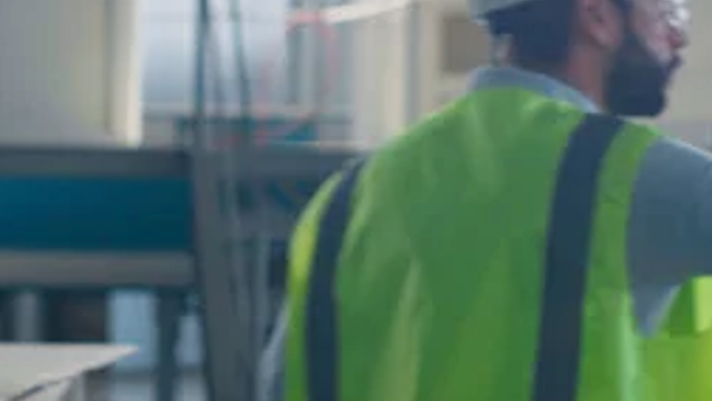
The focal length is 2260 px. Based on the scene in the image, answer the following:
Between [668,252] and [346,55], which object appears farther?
[346,55]

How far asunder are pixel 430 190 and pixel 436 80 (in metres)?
7.22

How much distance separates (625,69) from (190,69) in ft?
27.7

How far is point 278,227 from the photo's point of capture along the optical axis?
317 inches

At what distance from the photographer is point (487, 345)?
2.41m

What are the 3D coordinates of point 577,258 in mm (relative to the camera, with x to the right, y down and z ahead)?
(232, 61, 2385)

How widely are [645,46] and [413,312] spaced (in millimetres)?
465

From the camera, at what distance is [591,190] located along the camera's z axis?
2.39 metres

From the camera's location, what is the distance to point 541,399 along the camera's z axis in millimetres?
2385

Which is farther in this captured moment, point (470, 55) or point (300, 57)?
point (300, 57)

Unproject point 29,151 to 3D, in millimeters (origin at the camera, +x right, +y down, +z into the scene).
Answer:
(-1169, -178, 8056)

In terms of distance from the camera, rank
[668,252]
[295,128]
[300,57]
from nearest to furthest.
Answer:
[668,252] → [295,128] → [300,57]

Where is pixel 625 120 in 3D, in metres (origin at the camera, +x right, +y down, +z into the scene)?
(0.29, -0.09, 2.50)

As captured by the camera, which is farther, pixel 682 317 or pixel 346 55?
pixel 346 55

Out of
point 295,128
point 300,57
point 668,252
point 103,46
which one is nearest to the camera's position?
point 668,252

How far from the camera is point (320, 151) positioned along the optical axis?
796 cm

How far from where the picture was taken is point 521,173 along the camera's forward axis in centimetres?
244

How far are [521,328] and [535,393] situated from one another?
0.23 feet

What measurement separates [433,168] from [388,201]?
0.21ft

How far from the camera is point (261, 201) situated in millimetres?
7866

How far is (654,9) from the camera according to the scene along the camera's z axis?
2.68 metres

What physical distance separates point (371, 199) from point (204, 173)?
16.0ft

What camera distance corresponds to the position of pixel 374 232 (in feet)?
8.28
